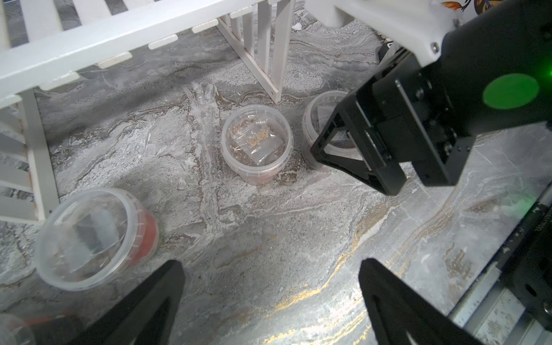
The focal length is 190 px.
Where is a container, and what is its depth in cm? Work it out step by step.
Location: (98, 235)
Endpoints: (69, 197), (114, 277)
Size in pixels = √((114 − 69)² + (277 − 197)²) = 92 px
Physical size ≈ 7.0 cm
Distance from the camera = focal length × physical size ÷ size in pixels = 190 × 7.0 ÷ 92 = 14.5 cm
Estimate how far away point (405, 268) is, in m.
0.20
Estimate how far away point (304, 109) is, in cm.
27.2
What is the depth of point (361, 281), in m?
0.10
